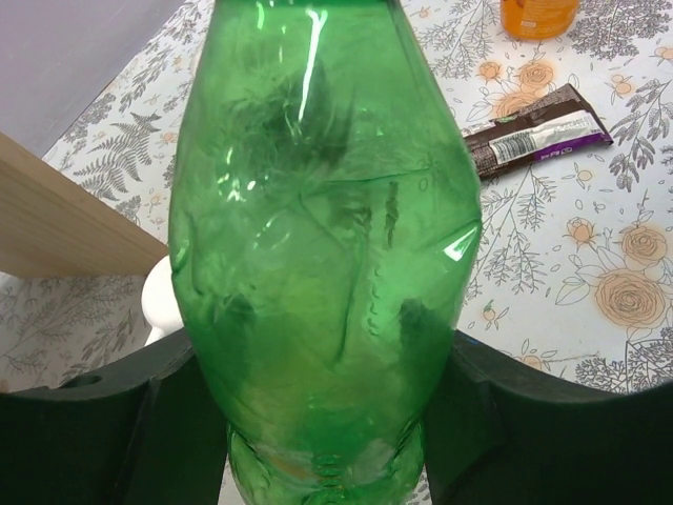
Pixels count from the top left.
Q1. Is the camera more than 30mm away from pixel 472,477?
A1. Yes.

Q2. Judge whether pixel 640,176 lies more than 170mm away from the camera.
A2. Yes.

Q3. How long would a straight line from pixel 472,477 to the green bottle seen at 327,210 be? I need it in millimeters.
A3. 59mm.

